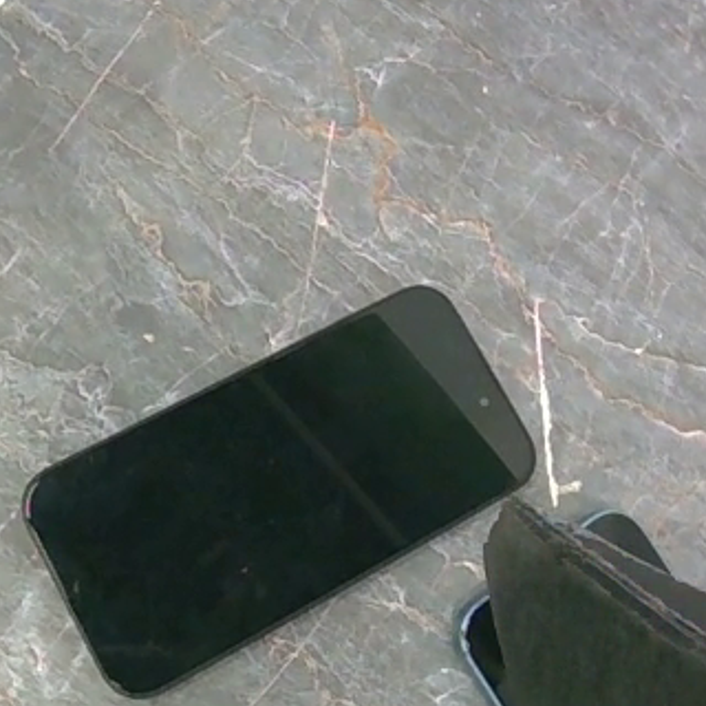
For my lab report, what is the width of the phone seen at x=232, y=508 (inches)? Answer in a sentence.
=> The real-world width of the phone seen at x=232, y=508 is close to 2.8 inches.
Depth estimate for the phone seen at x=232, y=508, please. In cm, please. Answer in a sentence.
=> The distance from the camera to the phone seen at x=232, y=508 is 27.9 centimeters.
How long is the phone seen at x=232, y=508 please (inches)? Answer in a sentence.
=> Based on the photo, the length of the phone seen at x=232, y=508 is estimated at 5.7 inches.
